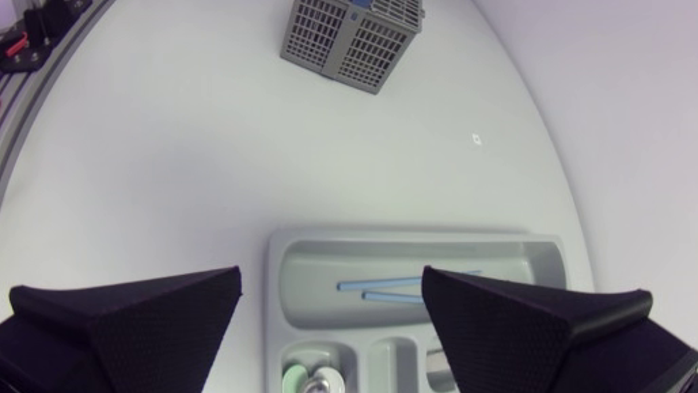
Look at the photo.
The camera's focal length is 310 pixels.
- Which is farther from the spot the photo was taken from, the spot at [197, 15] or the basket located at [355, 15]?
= spot at [197, 15]
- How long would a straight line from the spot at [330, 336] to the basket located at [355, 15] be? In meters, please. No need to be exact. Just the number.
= 0.31
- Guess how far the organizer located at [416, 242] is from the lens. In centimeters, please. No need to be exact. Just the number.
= 27
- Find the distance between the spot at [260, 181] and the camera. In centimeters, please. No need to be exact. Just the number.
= 29
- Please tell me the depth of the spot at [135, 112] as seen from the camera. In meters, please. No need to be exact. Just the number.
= 0.27
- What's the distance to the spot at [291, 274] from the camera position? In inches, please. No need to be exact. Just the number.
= 10
